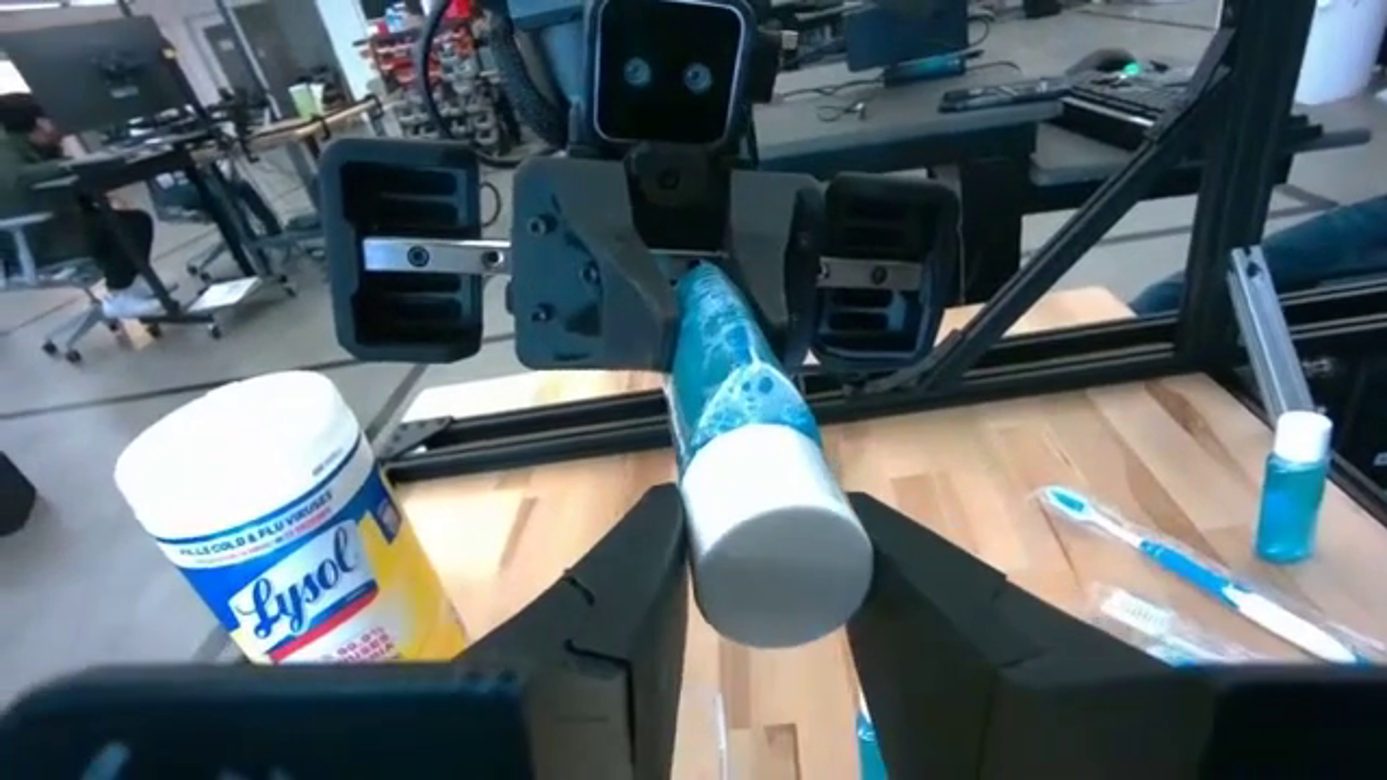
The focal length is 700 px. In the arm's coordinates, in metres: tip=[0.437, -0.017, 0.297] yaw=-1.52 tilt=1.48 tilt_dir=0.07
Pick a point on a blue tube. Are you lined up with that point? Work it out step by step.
Blue tube: at (729, 388)
Spot straight below the gripper: below the image
Offset right in the image ≈ -0.003 m
Offset up in the image ≈ 0.015 m
Image right, in the arm's axes = (cos(yaw), sin(yaw)) = (cos(-1.52), sin(-1.52)) = (0.051, -0.999)
Image up, in the arm's axes = (-sin(yaw), cos(yaw)) = (0.999, 0.051)
Move = offset right · image right + offset up · image up = -0.003 · (0.051, -0.999) + 0.015 · (0.999, 0.051) = (0.015, 0.004) m
New position = tip + move = (0.437, -0.017) + (0.015, 0.004) = (0.452, -0.013) m
Length of the move = √(0.015² + 0.004²) = 0.016 m
Lined up (within 0.02 m)? 0.016 < 0.02, so yes
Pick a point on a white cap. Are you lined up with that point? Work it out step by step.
White cap: at (776, 538)
Spot straight below the gripper: below the image
Offset right in the image ≈ 0.001 m
Offset up in the image ≈ -0.020 m, ignoring height (the point only appears above the landing spot because of the viewpoint)
Image right, in the arm's axes = (cos(yaw), sin(yaw)) = (cos(-1.52), sin(-1.52)) = (0.051, -0.999)
Image up, in the arm's axes = (-sin(yaw), cos(yaw)) = (0.999, 0.051)
Move = offset right · image right + offset up · image up = 0.001 · (0.051, -0.999) + (-0.020) · (0.999, 0.051) = (-0.020, -0.002) m
New position = tip + move = (0.437, -0.017) + (-0.020, -0.002) = (0.417, -0.019) m
Length of the move = √((-0.020)² + (-0.002)²) = 0.02010 m
Lined up (within 0.02 m)? 0.02010 ≥ 0.02, so no
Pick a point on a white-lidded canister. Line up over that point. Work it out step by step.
White-lidded canister: at (252, 486)
Spot straight below the gripper: below the image
Offset right in the image ≈ -0.242 m
Offset up in the image ≈ 0.191 m
Image right, in the arm's axes = (cos(yaw), sin(yaw)) = (cos(-1.52), sin(-1.52)) = (0.051, -0.999)
Image up, in the arm's axes = (-sin(yaw), cos(yaw)) = (0.999, 0.051)
Move = offset right · image right + offset up · image up = -0.242 · (0.051, -0.999) + 0.191 · (0.999, 0.051) = (0.178, 0.251) m
New position = tip + move = (0.437, -0.017) + (0.178, 0.251) = (0.615, 0.234) m
Length of the move = √(0.178² + 0.251²) = 0.308 m
Lined up before moving (within 0.02 m)? 0.308 ≥ 0.02, so no
